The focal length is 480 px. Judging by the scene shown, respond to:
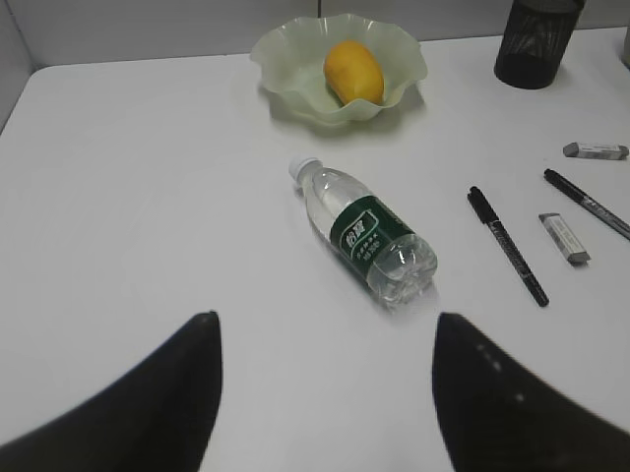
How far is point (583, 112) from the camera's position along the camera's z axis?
0.594 metres

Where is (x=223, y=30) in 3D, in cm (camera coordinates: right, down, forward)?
(-12.6, -26.1, 67.5)

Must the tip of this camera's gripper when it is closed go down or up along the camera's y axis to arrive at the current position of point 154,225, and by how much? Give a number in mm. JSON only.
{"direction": "up", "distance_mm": 29}

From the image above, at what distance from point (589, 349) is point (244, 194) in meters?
0.334

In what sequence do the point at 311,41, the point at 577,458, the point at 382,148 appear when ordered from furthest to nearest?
the point at 311,41 → the point at 382,148 → the point at 577,458

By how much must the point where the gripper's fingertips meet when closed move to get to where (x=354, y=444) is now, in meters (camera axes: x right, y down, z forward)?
(0.024, 0.118, 0.212)

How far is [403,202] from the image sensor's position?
0.490m

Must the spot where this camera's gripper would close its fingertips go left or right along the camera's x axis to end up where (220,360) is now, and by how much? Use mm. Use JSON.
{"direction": "left", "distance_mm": 26}

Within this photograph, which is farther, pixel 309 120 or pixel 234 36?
pixel 234 36

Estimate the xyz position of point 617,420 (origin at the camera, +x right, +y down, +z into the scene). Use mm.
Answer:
(213, 142, 343)

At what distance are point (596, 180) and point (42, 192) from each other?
57.3 centimetres

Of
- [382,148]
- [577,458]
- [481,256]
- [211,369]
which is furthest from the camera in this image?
[382,148]

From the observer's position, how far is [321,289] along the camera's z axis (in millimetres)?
417

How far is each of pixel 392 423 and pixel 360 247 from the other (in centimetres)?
13.3

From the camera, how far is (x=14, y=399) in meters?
0.353

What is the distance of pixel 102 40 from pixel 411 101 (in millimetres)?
423

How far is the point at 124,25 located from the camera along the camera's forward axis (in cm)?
65.1

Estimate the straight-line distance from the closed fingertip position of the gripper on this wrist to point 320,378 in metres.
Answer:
0.258

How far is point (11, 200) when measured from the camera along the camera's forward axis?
492 millimetres

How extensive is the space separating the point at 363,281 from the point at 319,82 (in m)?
0.326

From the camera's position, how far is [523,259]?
0.434 meters

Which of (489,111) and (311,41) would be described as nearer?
(489,111)

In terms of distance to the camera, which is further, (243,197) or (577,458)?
(243,197)

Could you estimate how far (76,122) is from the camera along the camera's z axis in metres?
0.584

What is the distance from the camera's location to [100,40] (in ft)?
2.167

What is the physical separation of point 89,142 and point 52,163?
47 mm

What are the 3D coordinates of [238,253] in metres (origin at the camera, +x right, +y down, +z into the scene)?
(-0.070, 0.032, 0.445)
